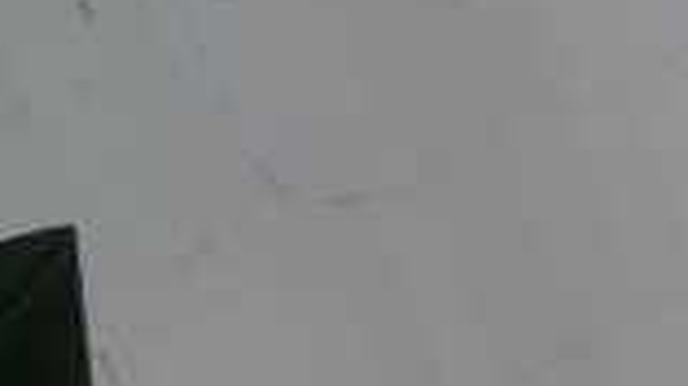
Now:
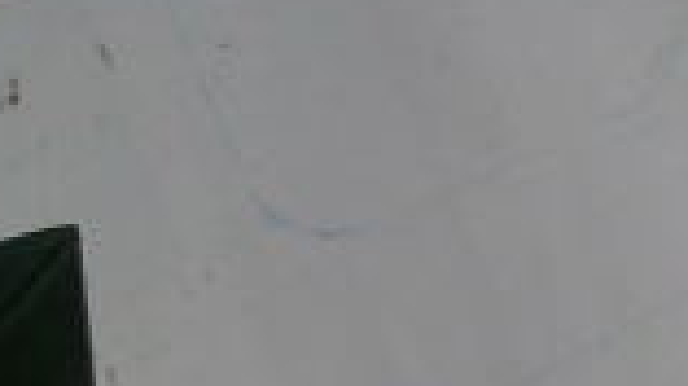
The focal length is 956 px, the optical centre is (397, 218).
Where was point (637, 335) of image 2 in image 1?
[679, 304]
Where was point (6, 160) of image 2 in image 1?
out of view
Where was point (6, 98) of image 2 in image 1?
out of view
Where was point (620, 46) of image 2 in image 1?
out of view
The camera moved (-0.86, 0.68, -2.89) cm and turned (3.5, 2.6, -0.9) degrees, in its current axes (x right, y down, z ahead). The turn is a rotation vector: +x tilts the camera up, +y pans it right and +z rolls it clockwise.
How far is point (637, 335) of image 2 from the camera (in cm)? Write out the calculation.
Same point in image 1: (679, 304)
Lens distortion: small
Corrected for the turn = (679, 304) rotated by (-3.5, -2.6, 0.9) degrees = (633, 366)
Disparity in y = 366 − 335 = 31 px
Pixels from centre = 366 − 218 = 148 px
Depth = (focal length × move down − pixels from centre × move ahead) / disparity = (956 × 0.68 − 148 × (-2.89)) / 31 = (650.08 − (-427.72)) / 31 = 1077.8 / 31 = 34.8 cm
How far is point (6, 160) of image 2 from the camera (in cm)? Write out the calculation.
Same point in image 1: out of view, so can't triangulate
Depth by eye ≈ 29.4 cm
